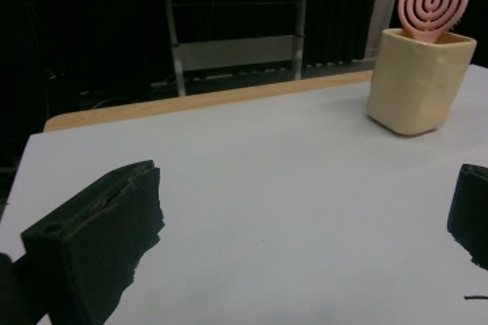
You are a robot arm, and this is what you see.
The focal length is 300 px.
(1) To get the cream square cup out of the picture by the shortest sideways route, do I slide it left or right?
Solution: Right.
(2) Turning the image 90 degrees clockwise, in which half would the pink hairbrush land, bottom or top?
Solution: Bottom.
